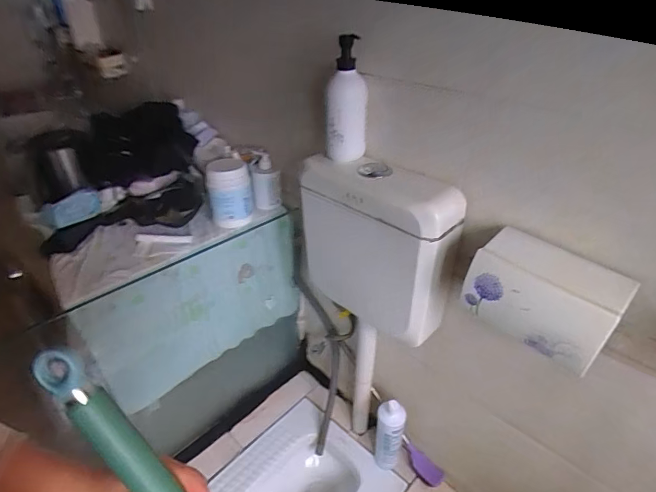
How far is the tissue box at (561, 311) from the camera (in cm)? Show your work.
Edge pixels: (475, 252), (613, 331)
Real size ≈ 24.8 cm
Size in the image = √((613 − 475)² + (331 − 252)²) = 159 px
Focal length ≈ 400 px
Depth = focal length × real size ÷ size in the image = 400 × 24.8 ÷ 159 = 62.4 cm
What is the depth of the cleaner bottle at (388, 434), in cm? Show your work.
Edge pixels: (393, 399), (388, 470)
Real size ≈ 20.2 cm
Size in the image = √((393 − 388)² + (470 − 399)²) = 71 px
Depth = focal length × real size ÷ size in the image = 400 × 20.2 ÷ 71 = 113.8 cm
